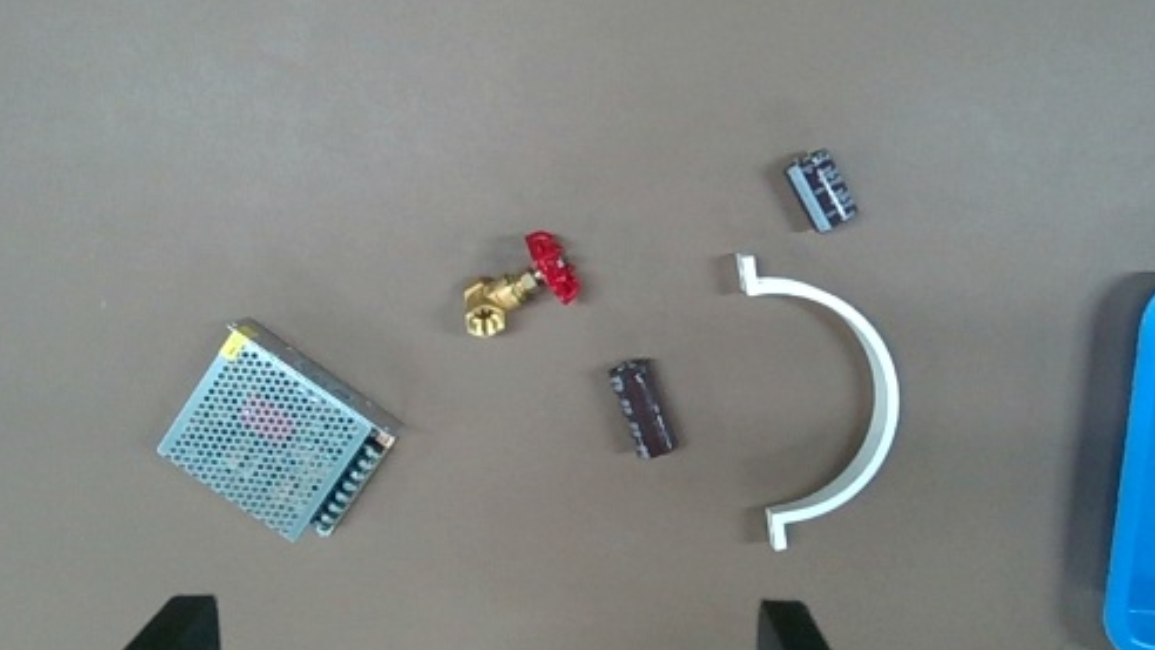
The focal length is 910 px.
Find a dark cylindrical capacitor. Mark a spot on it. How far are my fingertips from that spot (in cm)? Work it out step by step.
Where the fingertips would meet: at (487, 649), depth ≈ 16.4 cm
Dark cylindrical capacitor: at (635, 383), depth ≈ 59.7 cm
Forward = object depth - fingertip depth = 59.7 - 16.4 = 43.3 cm
Right of the fingertips ≈ 6.9 cm
Down from the fingertips ≈ -1.1 cm
Straight-line distance = √(forward² + right² + down²) = √(43.3² + 6.9² + (-1.1)²) = 43.9 cm
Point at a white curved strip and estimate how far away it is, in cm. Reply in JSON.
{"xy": [848, 484], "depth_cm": 59.8}
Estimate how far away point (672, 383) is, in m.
0.62
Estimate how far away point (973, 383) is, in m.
0.61
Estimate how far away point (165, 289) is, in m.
0.62
